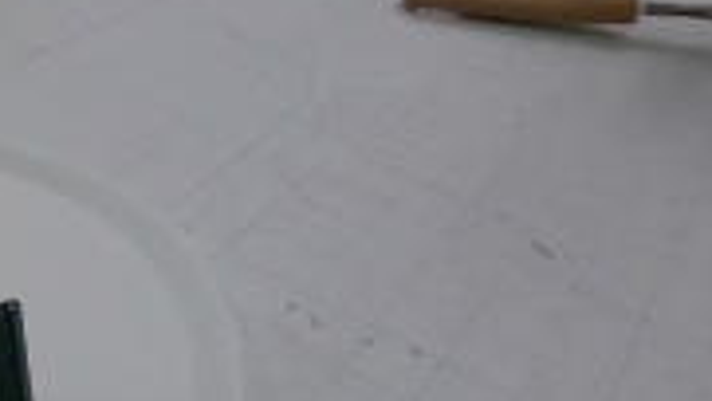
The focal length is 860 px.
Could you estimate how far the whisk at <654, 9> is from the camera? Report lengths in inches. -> Close to 20.2 in.
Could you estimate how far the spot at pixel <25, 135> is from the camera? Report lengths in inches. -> Close to 12.0 in.
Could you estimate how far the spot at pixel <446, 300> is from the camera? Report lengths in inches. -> Close to 10.7 in.
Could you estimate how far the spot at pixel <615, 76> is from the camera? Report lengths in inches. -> Close to 17.4 in.
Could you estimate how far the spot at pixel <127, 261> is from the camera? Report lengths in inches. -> Close to 9.7 in.
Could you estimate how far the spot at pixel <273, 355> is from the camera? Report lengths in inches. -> Close to 9.4 in.
